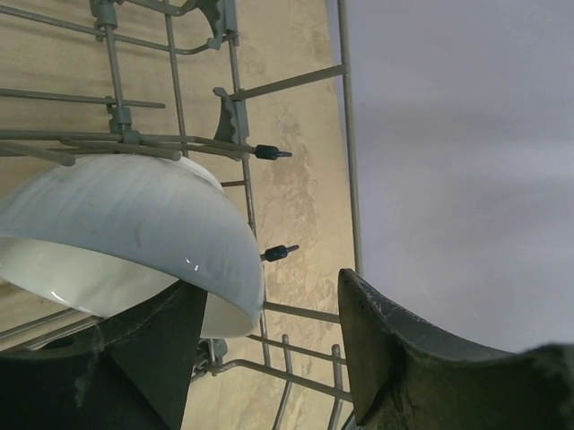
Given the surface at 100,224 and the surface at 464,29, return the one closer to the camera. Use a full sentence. Looking at the surface at 100,224 and the surface at 464,29, what sits nearer the lens is the surface at 100,224.
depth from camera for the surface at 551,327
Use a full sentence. The z-distance from the camera to the surface at 551,327 is 0.479 m.
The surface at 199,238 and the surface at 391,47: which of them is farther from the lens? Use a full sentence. Of the surface at 199,238 and the surface at 391,47, the one sitting further away is the surface at 391,47.
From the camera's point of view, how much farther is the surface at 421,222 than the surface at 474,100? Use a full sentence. The surface at 421,222 is more remote from the camera than the surface at 474,100 by 0.079 m.
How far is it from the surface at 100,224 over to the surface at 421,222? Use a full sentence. Measured in 3D, the distance from the surface at 100,224 to the surface at 421,222 is 0.512 m.
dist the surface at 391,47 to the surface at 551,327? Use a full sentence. The surface at 551,327 lies at a distance from the surface at 391,47 of about 0.459 m.
